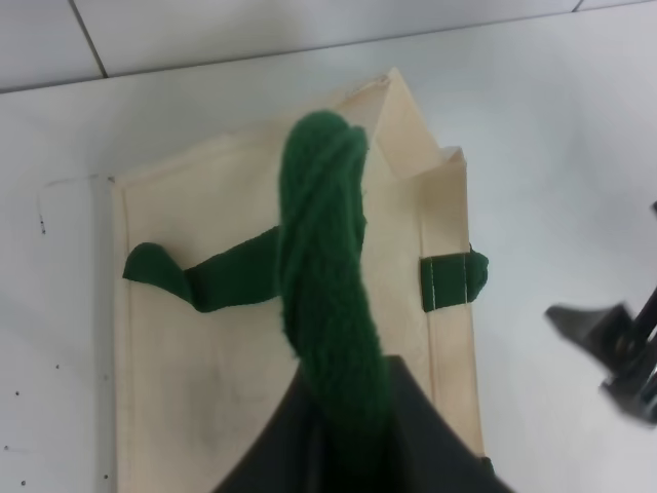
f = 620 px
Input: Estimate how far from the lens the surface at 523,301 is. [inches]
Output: Depth: 18.5in.
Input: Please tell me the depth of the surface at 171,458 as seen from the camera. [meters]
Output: Approximately 0.417m.
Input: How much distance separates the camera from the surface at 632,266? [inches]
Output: Depth: 19.1in.
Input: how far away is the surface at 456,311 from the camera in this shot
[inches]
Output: Around 18.0in.
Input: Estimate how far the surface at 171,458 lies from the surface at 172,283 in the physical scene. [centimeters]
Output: Just about 11.6cm.
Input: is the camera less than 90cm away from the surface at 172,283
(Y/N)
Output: Y
